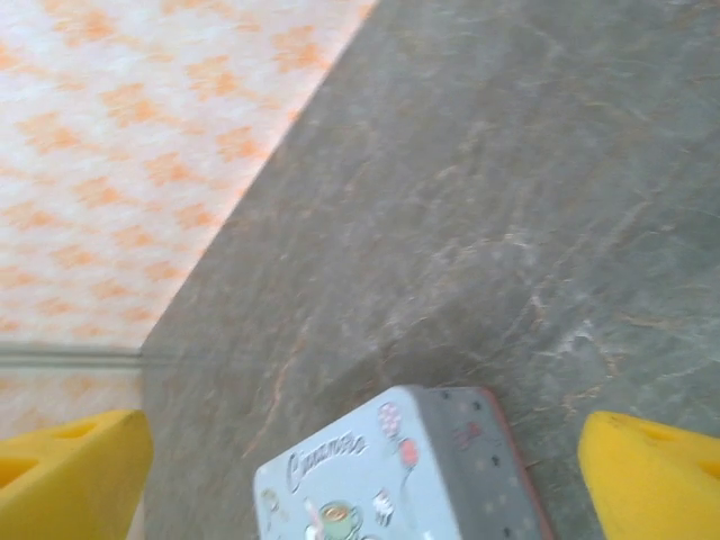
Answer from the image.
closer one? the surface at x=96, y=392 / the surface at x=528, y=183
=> surface at x=528, y=183
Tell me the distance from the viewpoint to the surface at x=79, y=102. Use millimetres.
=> 451
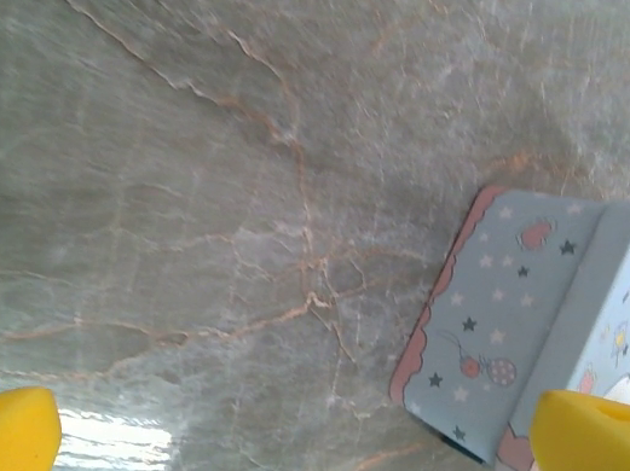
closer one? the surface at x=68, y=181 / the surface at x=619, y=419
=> surface at x=619, y=419
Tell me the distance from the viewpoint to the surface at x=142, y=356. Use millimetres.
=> 153
